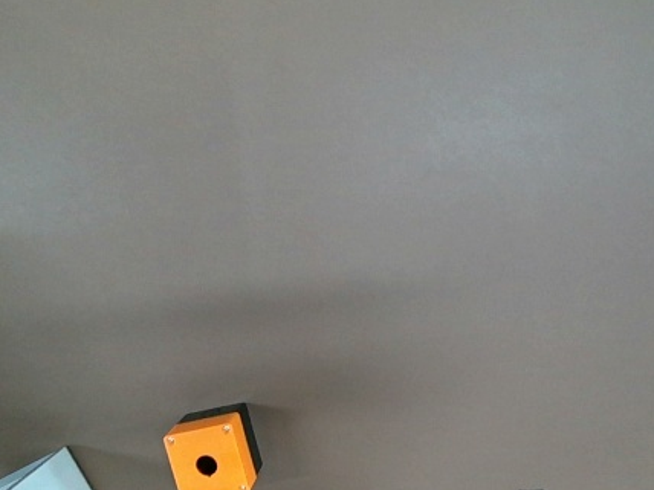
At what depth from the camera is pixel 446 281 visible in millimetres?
611

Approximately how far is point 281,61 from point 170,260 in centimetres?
23.5

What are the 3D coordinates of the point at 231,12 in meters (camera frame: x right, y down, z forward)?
(-0.093, -0.230, 0.614)

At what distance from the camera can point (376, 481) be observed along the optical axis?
0.638 meters

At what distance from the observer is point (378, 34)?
23.58 inches

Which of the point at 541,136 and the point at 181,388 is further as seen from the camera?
the point at 181,388

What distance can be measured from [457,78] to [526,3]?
9.7 centimetres

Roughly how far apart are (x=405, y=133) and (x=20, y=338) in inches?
18.54

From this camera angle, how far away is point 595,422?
1.982 ft

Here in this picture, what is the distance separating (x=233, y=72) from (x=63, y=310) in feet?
1.027

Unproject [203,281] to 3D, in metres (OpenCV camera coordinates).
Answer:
(-0.129, 0.040, 0.641)

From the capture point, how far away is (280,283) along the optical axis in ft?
2.072

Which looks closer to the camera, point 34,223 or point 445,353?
point 445,353

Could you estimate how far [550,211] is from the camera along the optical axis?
592mm

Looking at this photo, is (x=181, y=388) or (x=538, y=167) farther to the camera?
(x=181, y=388)

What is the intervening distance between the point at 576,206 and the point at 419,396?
0.259 meters

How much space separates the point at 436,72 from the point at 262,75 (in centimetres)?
17.5

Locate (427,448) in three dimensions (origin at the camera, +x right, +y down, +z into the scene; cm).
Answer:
(11.0, 22.3, 62.8)

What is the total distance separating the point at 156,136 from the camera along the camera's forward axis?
2.079ft

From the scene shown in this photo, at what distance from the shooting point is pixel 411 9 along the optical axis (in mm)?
593

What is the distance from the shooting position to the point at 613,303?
1.942 ft
